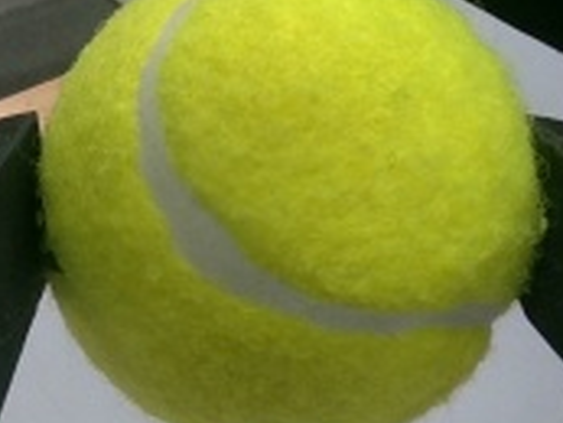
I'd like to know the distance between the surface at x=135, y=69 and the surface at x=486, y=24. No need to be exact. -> 573 millimetres.
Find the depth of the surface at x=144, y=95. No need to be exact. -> 88 millimetres.
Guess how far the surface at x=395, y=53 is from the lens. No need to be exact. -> 90 millimetres.
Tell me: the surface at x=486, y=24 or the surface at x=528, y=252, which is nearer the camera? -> The surface at x=528, y=252.
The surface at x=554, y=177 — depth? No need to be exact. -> 101 millimetres.
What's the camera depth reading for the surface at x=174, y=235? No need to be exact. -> 87 millimetres.
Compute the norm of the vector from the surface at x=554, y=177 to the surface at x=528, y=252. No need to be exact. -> 11 millimetres.
